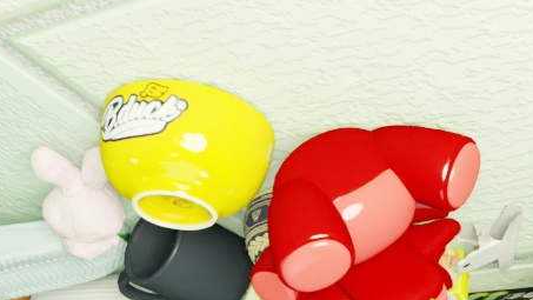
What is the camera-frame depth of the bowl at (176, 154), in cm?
72.5
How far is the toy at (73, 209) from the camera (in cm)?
81.2
